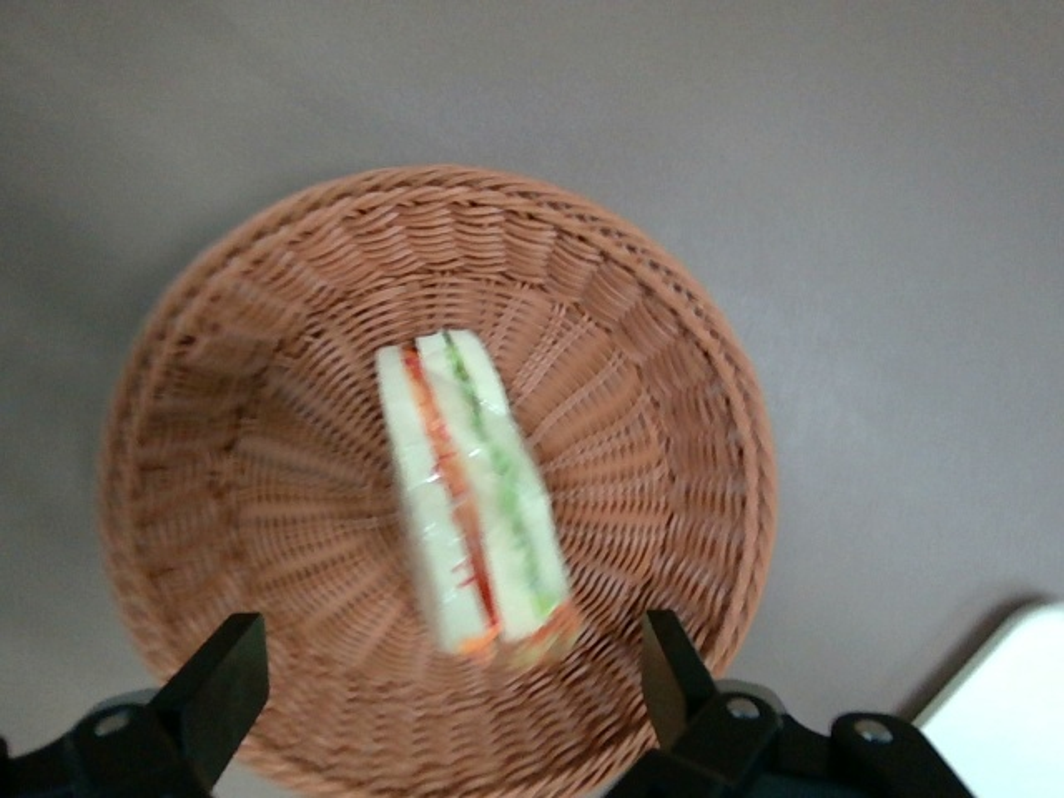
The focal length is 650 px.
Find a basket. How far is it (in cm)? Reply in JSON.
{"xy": [667, 349], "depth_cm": 29.5}
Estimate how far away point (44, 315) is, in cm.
31.0
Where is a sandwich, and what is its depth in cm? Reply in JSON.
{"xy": [471, 506], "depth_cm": 22.9}
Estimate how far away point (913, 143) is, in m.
0.319
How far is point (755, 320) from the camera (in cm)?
32.7
